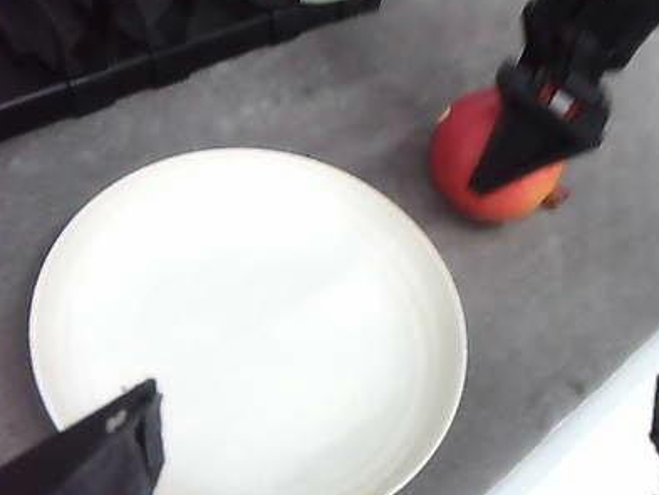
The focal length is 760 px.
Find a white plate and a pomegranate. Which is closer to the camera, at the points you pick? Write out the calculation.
White plate: pixel (289, 309), depth ≈ 39.6 cm
Pomegranate: pixel (467, 125), depth ≈ 44.5 cm
Comparison: 39.6 < 44.5
Answer: white plate
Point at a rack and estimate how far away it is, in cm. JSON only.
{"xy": [98, 17], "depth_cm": 40.6}
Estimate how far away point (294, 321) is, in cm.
39.3
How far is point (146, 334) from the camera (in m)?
0.361
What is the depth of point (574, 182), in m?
0.531
